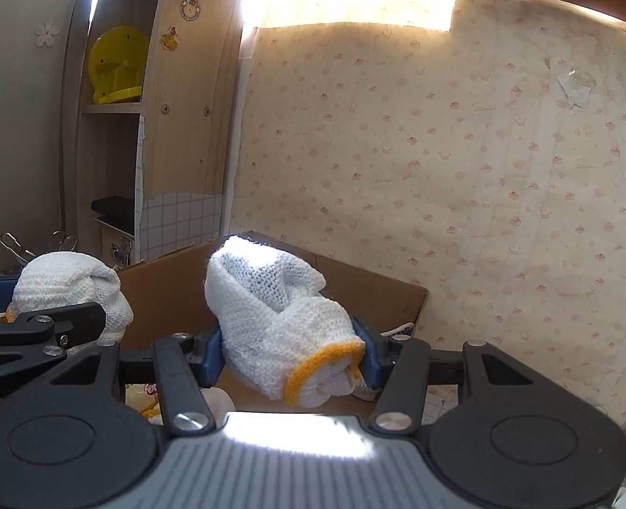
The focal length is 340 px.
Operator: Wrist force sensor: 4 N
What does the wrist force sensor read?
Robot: 4 N
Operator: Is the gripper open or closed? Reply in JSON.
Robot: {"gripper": "closed on an object"}
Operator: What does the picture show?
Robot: A dark gripper holds a white knitted glove with a yellow-orange cuff in front of a cardboard box.
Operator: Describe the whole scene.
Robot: A black and grey gripper holds up a white knitted glove, with another white knitted item at the left and a cardboard box behind. A wooden shelf unit with a yellow object on it stands at the left. The wall behind has pale wallpaper with small reddish motifs, and bright light comes in at the top.
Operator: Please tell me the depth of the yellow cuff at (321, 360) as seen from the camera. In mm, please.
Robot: about 104 mm
